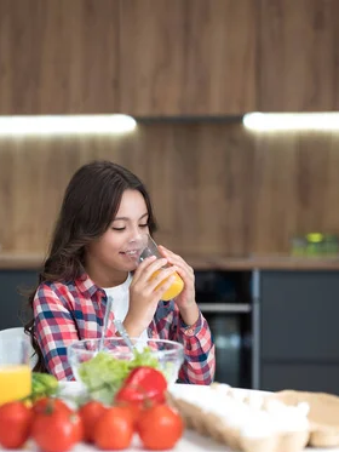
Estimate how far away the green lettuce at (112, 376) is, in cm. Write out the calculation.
Endpoints: (86, 396), (150, 348)
True size ~ 11.3 cm
Size in pixels = sqrt((150 - 86)**2 + (396 - 348)**2) = 80 px
Focal length ~ 920 px
Distance from the camera = focal length * true size / size in pixels = 920 * 11.3 / 80 = 129.9 cm
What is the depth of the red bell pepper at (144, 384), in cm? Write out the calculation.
Endpoints: (114, 398), (166, 398)
True size ~ 7.1 cm
Size in pixels = 166 - 114 = 52 px
Distance from the camera = focal length * true size / size in pixels = 920 * 7.1 / 52 = 125.6 cm
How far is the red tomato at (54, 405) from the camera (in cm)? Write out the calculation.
Endpoints: (32, 410), (70, 407)
True size ~ 4.8 cm
Size in pixels = sqrt((70 - 32)**2 + (410 - 407)**2) = 38 px
Distance from the camera = focal length * true size / size in pixels = 920 * 4.8 / 38 = 116.2 cm
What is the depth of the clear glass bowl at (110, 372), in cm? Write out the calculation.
Endpoints: (67, 358), (183, 362)
True size ~ 17.2 cm
Size in pixels = sqrt((183 - 67)**2 + (362 - 358)**2) = 116 px
Distance from the camera = focal length * true size / size in pixels = 920 * 17.2 / 116 = 136.4 cm
